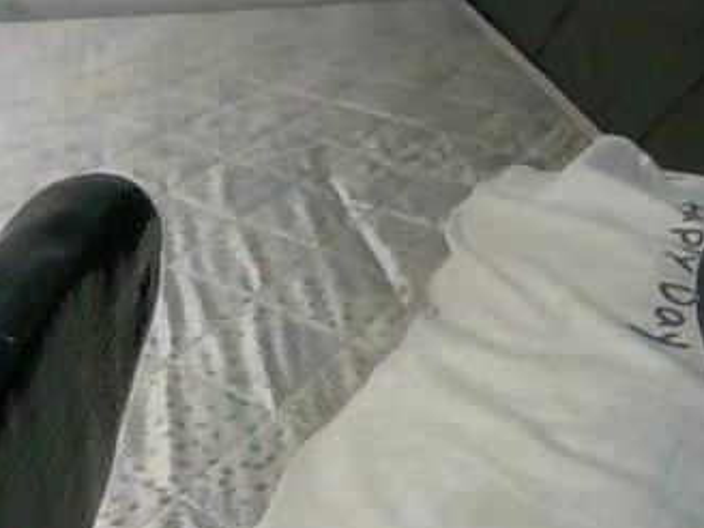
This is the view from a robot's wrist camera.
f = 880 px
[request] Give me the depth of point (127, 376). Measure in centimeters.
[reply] The camera is 10 cm from point (127, 376).
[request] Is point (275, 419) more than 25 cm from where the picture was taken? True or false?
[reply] True.
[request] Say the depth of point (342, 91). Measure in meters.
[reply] The depth is 1.07 m.
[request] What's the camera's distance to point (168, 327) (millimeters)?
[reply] Close to 710 mm.
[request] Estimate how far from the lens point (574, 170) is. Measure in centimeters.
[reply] Looks like 61 cm.
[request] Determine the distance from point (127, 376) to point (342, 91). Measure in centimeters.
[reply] Somewhere around 100 cm.
